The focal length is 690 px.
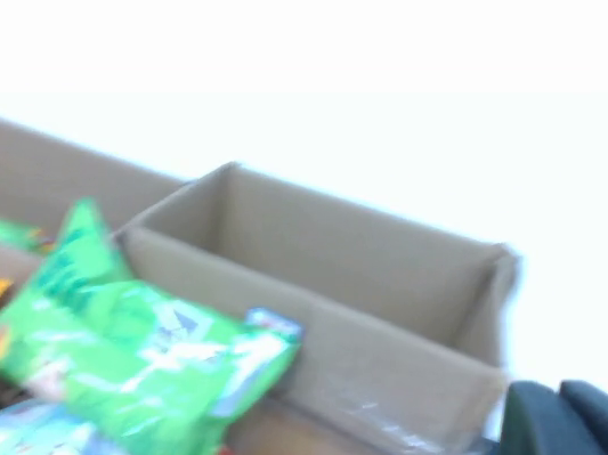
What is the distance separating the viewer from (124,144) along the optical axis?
28.83 inches

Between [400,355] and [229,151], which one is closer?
[400,355]

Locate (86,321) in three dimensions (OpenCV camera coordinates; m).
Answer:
(-0.143, 0.062, 0.450)

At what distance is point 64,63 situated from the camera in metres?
0.717

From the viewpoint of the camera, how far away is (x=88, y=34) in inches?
27.45

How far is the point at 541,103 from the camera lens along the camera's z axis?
1.949 feet

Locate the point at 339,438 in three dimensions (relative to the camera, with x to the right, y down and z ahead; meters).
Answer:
(0.025, 0.149, 0.487)

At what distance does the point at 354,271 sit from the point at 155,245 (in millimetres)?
223

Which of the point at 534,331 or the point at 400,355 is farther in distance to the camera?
the point at 534,331

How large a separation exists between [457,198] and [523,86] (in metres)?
0.113

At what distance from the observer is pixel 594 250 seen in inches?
24.59

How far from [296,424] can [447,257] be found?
216 mm

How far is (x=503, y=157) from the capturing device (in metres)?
0.620

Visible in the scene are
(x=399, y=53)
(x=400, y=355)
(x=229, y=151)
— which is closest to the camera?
(x=400, y=355)

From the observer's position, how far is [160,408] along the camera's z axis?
16.49 inches

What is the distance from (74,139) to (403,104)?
1.165 feet

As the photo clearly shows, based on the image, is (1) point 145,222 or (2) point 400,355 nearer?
(2) point 400,355

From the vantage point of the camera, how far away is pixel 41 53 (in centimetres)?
72.1

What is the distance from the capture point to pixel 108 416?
0.422 metres

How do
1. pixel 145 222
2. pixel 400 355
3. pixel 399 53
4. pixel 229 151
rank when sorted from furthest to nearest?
1. pixel 229 151
2. pixel 399 53
3. pixel 145 222
4. pixel 400 355

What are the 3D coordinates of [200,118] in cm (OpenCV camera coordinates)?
(-10.4, -11.0, 69.4)

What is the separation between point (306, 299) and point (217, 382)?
3.11 inches

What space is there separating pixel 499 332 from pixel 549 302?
0.191 metres
